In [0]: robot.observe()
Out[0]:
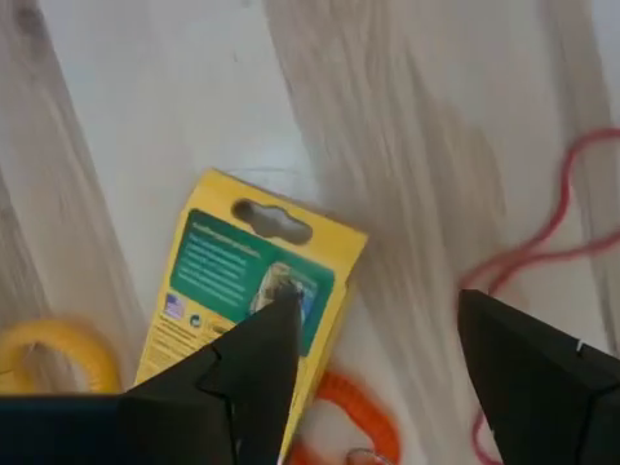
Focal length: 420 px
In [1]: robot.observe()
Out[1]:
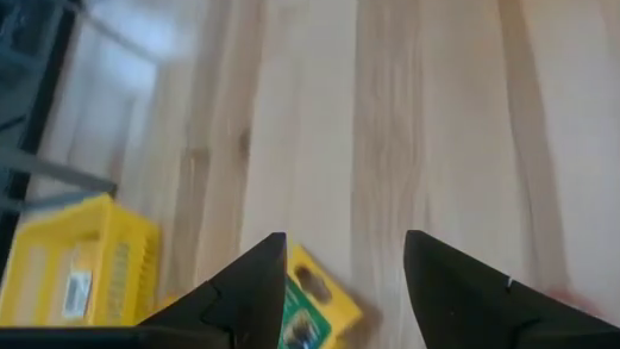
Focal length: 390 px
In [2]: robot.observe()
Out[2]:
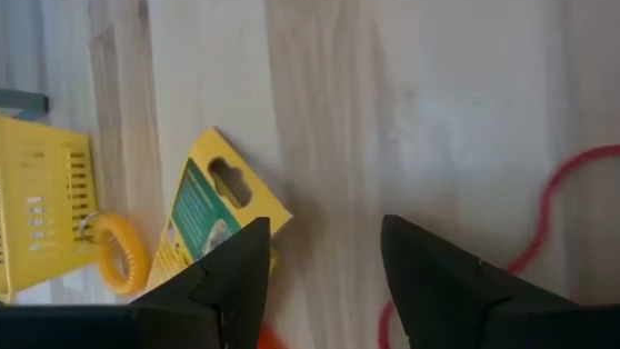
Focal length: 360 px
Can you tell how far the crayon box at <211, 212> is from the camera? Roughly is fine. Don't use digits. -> fourteen centimetres
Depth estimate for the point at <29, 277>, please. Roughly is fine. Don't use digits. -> twenty centimetres
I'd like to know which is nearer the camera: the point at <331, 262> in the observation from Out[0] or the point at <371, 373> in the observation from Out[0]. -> the point at <331, 262> in the observation from Out[0]
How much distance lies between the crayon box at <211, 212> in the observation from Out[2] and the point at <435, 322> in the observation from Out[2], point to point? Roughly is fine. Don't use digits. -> nine centimetres
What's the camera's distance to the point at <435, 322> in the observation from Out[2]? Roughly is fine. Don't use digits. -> eight centimetres
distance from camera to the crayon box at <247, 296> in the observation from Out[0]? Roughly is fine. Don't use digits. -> fifteen centimetres
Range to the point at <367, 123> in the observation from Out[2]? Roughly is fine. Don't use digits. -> twelve centimetres
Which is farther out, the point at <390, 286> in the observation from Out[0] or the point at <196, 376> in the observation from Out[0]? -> the point at <390, 286> in the observation from Out[0]
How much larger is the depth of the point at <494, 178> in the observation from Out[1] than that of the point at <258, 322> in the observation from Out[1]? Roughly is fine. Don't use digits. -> twelve centimetres
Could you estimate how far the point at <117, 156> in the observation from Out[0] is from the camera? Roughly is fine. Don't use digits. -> eighteen centimetres
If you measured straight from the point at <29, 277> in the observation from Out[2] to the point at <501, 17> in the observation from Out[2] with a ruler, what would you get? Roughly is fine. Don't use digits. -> twenty-six centimetres
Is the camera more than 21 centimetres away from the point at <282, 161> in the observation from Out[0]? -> no
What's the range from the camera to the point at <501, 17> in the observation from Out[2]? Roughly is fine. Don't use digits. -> nine centimetres
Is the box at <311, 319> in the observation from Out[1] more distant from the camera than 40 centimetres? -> no
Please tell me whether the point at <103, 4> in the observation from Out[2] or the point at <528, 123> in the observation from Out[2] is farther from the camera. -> the point at <103, 4> in the observation from Out[2]
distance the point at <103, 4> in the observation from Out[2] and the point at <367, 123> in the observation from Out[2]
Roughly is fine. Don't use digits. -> twenty-one centimetres
